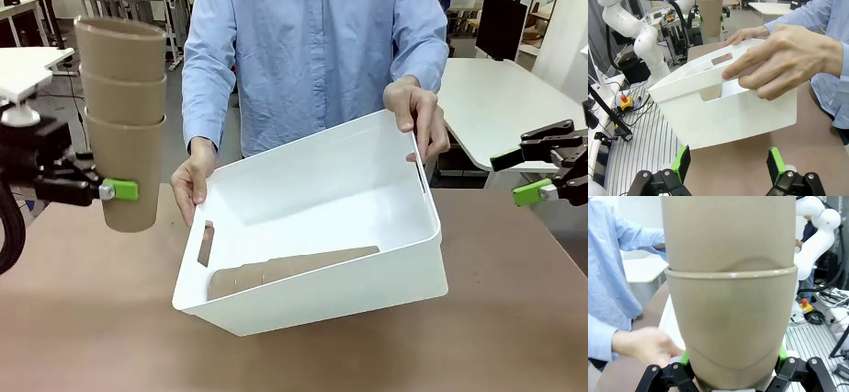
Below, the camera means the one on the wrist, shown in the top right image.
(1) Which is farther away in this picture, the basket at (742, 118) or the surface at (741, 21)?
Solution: surface at (741, 21)
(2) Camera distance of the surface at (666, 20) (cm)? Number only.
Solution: 198.1
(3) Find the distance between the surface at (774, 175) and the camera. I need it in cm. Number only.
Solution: 10.6
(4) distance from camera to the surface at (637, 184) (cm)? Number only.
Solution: 8.1
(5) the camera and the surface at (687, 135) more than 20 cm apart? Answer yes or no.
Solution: yes
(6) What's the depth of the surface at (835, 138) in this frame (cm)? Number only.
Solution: 41.6
